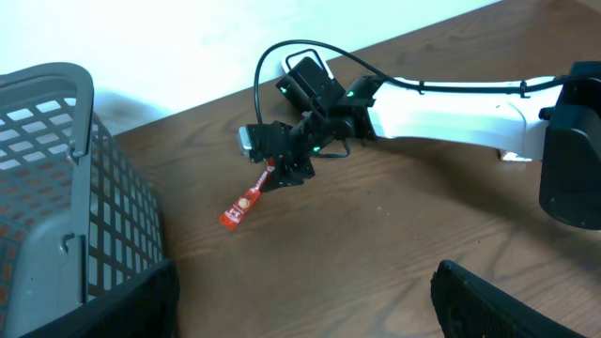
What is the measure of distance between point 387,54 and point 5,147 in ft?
2.446

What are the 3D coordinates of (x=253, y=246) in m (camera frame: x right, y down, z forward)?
(-0.085, 0.131, 0.519)

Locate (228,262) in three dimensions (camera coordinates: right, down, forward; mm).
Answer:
(-124, 155, 508)

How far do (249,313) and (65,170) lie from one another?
37.0cm

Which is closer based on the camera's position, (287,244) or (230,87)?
(287,244)

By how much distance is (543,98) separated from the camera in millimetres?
265

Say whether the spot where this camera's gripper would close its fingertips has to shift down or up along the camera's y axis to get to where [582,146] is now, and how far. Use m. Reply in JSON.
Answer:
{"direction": "up", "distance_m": 0.051}

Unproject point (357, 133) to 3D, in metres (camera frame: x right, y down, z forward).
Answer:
(0.071, -0.047, 0.400)

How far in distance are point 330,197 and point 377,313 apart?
0.203 metres

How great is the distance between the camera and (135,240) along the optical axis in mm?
388

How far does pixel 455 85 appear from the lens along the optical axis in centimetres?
31.8

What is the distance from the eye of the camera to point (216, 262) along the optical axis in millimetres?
509

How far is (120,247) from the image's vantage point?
33.3 centimetres

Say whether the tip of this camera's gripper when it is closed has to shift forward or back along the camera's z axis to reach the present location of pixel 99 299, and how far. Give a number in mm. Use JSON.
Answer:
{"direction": "back", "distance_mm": 27}

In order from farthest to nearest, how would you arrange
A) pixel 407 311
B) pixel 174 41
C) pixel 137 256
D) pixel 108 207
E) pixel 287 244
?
pixel 174 41 → pixel 287 244 → pixel 407 311 → pixel 137 256 → pixel 108 207

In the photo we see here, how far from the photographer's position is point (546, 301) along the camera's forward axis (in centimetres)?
43.5

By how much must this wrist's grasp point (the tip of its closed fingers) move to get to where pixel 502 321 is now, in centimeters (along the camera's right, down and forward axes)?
(4.3, -0.2, -3.2)

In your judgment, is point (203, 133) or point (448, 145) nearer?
point (448, 145)

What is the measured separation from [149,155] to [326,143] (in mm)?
402

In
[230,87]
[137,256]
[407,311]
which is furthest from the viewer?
[230,87]

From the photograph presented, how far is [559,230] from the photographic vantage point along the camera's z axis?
48.8 cm

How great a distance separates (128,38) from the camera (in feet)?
1.794

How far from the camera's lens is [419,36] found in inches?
30.68

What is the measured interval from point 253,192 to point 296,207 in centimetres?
8.4

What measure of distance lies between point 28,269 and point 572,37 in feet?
4.041

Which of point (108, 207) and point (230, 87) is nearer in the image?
point (108, 207)

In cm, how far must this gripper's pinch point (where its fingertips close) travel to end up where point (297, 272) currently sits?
41.6
